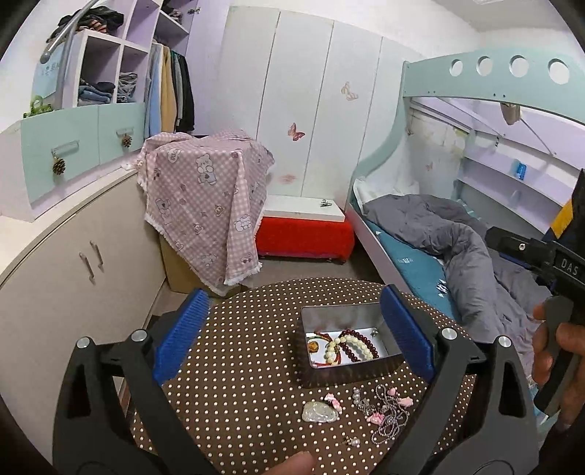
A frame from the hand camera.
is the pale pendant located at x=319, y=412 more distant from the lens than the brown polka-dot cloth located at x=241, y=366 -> no
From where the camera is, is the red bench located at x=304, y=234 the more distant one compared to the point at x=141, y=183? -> yes
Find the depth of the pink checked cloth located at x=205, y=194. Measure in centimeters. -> roughly 91.3 cm
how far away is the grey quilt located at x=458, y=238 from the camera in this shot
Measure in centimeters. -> roughly 95.3 cm
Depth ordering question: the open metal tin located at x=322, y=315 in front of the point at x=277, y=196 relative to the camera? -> yes
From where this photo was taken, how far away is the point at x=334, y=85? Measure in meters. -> roughly 1.328 m
